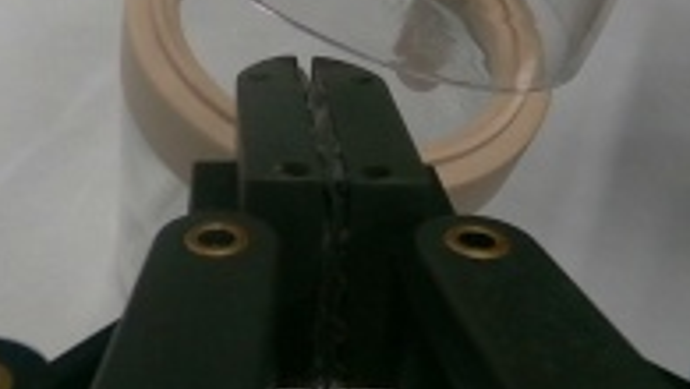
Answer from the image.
[INFO] depth reading for pixel (93, 298): 196 millimetres
[INFO] viewer distance to pixel (376, 341): 88 millimetres
[INFO] camera depth of pixel (228, 189): 94 millimetres
[INFO] camera-nearest of pixel (539, 111) and pixel (649, 281): Pixel (539, 111)
[INFO] closer: pixel (649, 100) or pixel (313, 206): Pixel (313, 206)
[INFO] estimated 3D distance, pixel (228, 189) to pixel (313, 206): 14 millimetres
